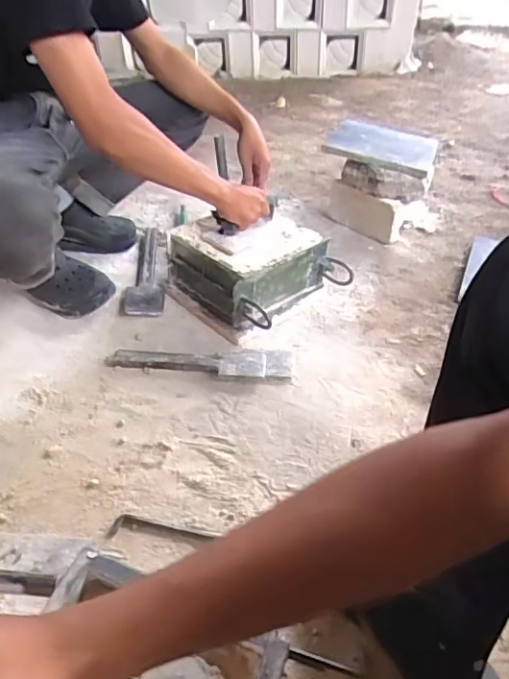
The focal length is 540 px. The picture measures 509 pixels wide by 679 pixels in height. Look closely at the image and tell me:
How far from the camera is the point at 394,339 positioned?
1030 millimetres

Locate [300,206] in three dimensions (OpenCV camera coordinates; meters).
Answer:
(0.122, -0.357, 1.433)

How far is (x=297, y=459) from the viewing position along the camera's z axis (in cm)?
82.0

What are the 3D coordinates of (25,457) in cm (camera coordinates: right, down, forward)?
(-34.8, 18.0, 81.8)

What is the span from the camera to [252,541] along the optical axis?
0.296m

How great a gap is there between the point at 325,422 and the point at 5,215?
551 millimetres

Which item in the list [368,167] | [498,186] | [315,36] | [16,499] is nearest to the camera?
[16,499]

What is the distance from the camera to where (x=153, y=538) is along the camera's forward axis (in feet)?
2.390

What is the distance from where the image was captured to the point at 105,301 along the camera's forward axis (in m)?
1.031

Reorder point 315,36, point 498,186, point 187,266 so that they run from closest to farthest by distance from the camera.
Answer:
point 187,266, point 498,186, point 315,36

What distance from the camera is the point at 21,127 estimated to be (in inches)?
34.87

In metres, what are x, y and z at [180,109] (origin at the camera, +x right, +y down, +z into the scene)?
(-0.156, -0.485, 1.129)

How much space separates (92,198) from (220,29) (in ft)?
3.800

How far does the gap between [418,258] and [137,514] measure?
33.10 inches

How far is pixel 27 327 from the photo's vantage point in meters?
1.023

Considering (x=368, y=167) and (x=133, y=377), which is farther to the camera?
(x=368, y=167)

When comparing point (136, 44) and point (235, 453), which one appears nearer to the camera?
point (235, 453)

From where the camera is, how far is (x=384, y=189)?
1.230 m

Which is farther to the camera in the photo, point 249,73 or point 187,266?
point 249,73

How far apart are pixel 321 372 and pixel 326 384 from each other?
2.8cm

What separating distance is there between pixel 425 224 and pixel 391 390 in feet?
2.072

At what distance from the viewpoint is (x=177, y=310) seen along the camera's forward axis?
1062mm

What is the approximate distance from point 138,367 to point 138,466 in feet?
0.659
